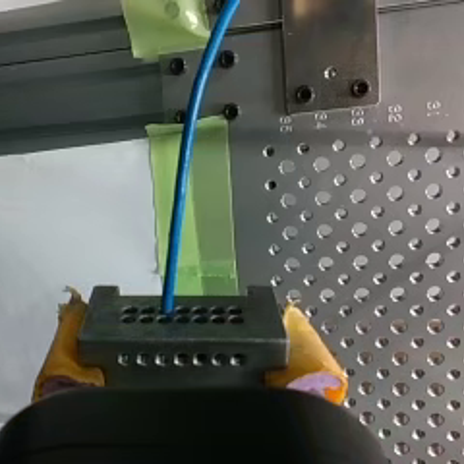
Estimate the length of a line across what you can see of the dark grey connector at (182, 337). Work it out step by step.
Real span ≈ 4.1 cm
Endpoints: (80, 337), (285, 337)
Apparent span = 285 - 80 = 205 px
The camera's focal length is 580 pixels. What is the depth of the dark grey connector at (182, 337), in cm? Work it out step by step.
Distance = focal length * real span / apparent span = 580 * 4.1 / 205 = 11.6 cm
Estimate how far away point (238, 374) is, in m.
0.117
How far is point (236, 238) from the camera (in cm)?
36.4
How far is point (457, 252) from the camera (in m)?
0.334
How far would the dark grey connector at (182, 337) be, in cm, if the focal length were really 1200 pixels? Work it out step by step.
Distance = focal length * real span / apparent span = 1200 * 4.1 / 205 = 24.0 cm
